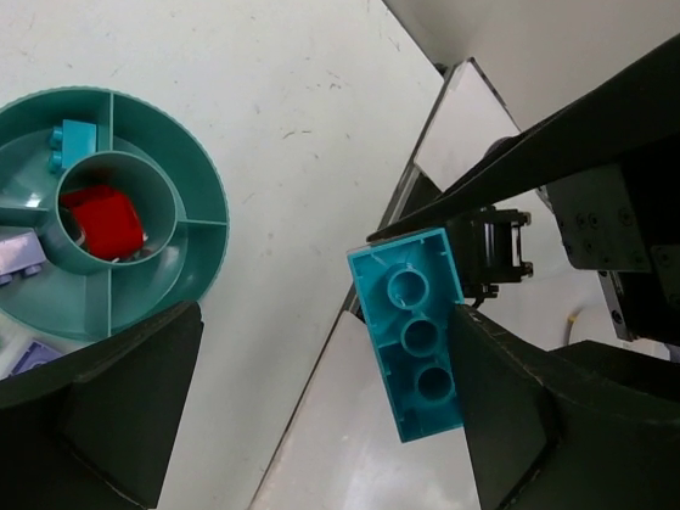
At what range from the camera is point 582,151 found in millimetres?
132

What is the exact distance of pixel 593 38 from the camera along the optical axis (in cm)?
56.0

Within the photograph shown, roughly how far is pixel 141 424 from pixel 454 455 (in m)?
0.545

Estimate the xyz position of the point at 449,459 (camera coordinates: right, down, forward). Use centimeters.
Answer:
(13.2, 24.6, 57.1)

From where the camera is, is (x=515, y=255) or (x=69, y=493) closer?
(x=69, y=493)

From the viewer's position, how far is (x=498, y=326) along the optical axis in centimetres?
11.9

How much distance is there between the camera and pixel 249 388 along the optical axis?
1.388 ft

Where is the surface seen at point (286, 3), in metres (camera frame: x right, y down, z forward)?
(-0.054, -0.254, 0.481)

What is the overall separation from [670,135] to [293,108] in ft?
1.319

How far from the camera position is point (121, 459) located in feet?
0.320

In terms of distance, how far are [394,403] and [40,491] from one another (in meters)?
0.109

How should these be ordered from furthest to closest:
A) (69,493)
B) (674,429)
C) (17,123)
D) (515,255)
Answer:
(515,255) > (17,123) > (69,493) > (674,429)

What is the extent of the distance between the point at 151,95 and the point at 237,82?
0.274ft

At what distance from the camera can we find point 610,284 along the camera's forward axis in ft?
0.616

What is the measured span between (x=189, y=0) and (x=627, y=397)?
1.496 feet

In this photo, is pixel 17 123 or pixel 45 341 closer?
pixel 17 123

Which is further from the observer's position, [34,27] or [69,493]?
[34,27]

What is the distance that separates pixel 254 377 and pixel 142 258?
0.618 ft

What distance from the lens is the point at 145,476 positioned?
109mm

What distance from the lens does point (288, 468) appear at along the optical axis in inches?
17.18

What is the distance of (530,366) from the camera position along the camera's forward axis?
92mm

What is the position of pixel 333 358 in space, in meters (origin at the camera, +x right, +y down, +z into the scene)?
(-0.006, 0.103, 0.478)

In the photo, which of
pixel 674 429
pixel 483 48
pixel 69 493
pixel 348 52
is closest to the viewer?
pixel 674 429
